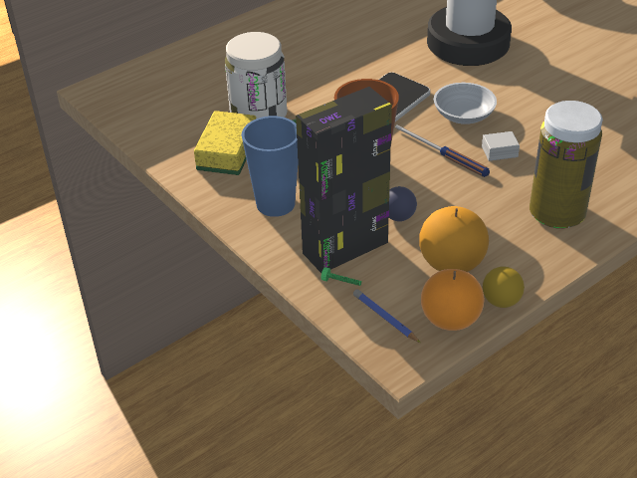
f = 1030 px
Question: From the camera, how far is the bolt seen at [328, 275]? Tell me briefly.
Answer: Depth: 111 centimetres.

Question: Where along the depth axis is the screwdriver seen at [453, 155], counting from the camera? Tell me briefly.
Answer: 125 centimetres.

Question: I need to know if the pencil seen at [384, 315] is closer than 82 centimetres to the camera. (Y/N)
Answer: N

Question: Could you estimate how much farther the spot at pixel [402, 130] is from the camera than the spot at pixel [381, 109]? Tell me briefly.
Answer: Just about 27 centimetres.

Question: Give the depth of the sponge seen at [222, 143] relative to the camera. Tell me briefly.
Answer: About 125 centimetres.

